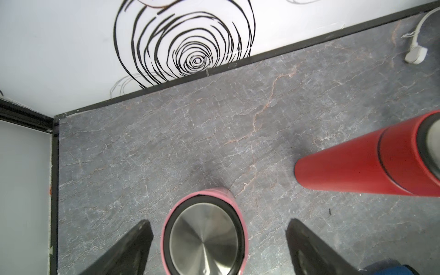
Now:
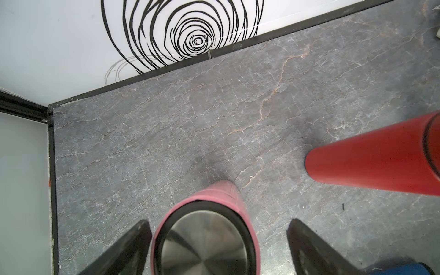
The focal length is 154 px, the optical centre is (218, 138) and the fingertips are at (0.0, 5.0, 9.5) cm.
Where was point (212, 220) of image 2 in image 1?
[211, 210]
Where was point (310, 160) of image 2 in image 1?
[298, 168]
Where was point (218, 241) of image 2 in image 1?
[215, 227]
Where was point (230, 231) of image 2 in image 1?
[225, 219]
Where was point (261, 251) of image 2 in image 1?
[255, 254]
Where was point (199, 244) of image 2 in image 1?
[200, 229]
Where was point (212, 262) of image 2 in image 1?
[210, 244]
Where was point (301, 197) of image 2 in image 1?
[292, 203]
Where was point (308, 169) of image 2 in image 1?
[297, 176]
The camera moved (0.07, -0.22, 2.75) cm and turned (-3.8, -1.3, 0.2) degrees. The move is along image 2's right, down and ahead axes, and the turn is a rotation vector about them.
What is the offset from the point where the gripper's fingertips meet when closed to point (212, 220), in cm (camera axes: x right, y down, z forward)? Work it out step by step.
In image 1: (211, 210)
Lens distortion: small
Without the rotation = (211, 210) rotated by (3.8, 1.3, -0.2) degrees = (215, 198)
Shift in y = 198 − 220 = -22 px
Pixels from centre = 198 − 138 = 60 px
Depth = (focal length × move down − pixels from centre × move ahead) / shift = (154 × (-0.22) − 60 × 2.75) / (-22) = (-33.88 − 165) / (-22) = -198.88 / (-22) = 9.0 cm
Right of the camera ≈ -0.4 cm
Down from the camera ≈ 4.5 cm
From the fingertips = (right, down, depth) − fingertips = (-0.4, 4.5, 9.0) − (0.0, 5.0, 9.5) = (-0.4, -0.5, -0.5) cm
Between the fingers? yes
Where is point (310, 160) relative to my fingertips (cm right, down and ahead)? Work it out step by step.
In image 1: (298, 168)
Lens distortion: small
Without the rotation = (298, 168) rotated by (3.8, 1.3, -0.2) degrees = (302, 158)
Shift in x = 302 − 310 = -8 px, too small to triangulate
Depth ≈ 28.2 cm
Right of the camera ≈ 16.8 cm
Down from the camera ≈ 3.7 cm
From the fingertips = (right, down, depth) − fingertips = (16.8, 3.7, 28.2) − (0.0, 5.0, 9.5) = (16.8, -1.3, 18.7) cm
Between the fingers? no
